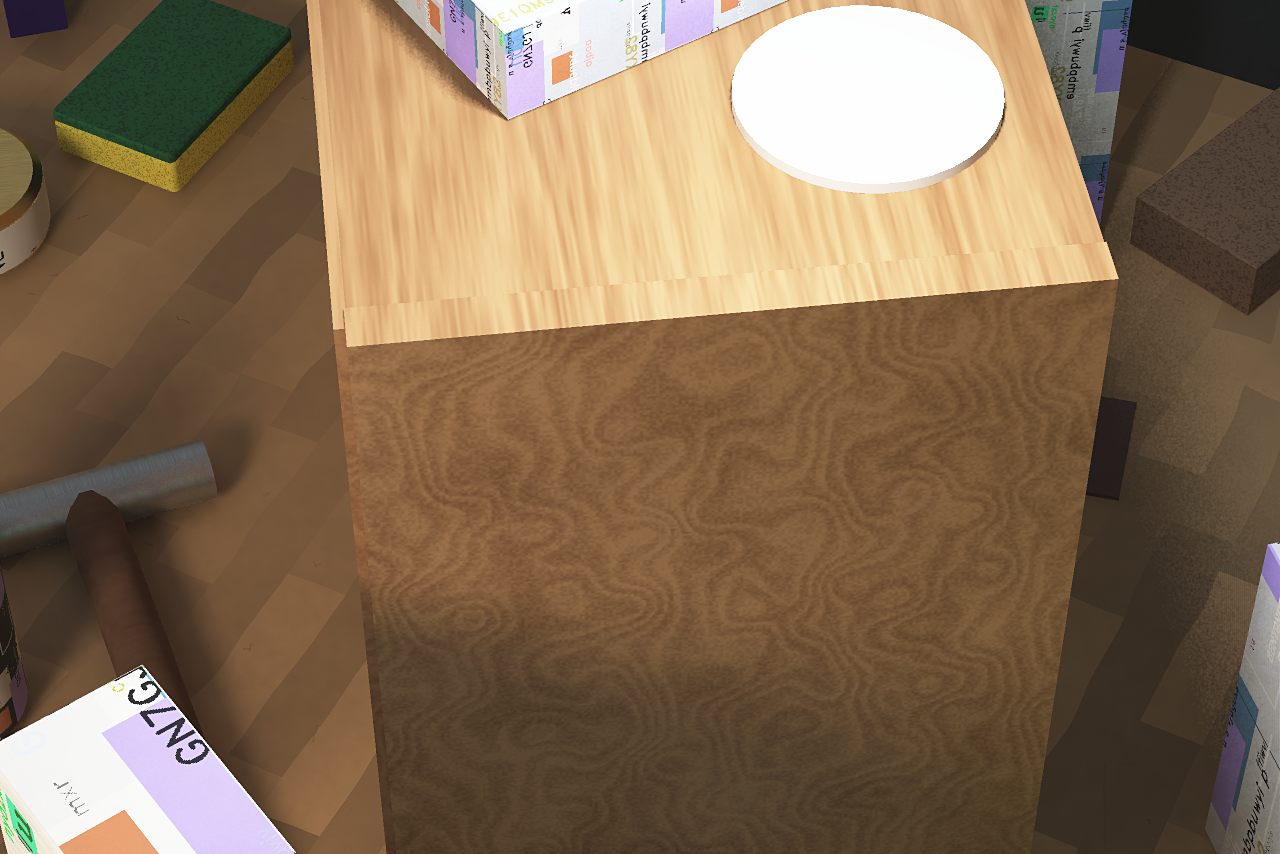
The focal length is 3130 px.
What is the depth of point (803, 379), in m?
0.942
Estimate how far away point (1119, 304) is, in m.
1.459
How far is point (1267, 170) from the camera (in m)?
1.476
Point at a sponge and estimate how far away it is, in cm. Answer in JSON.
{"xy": [174, 91], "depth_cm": 152.4}
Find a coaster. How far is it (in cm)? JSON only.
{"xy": [867, 99], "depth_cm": 97.8}
